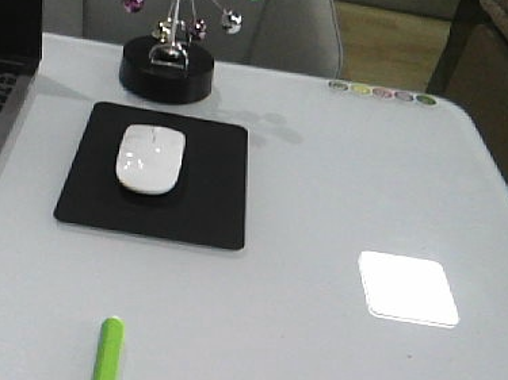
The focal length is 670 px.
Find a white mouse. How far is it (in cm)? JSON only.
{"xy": [152, 149], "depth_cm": 61.8}
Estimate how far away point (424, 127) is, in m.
0.775
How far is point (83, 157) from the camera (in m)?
0.625
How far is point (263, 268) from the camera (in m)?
0.554
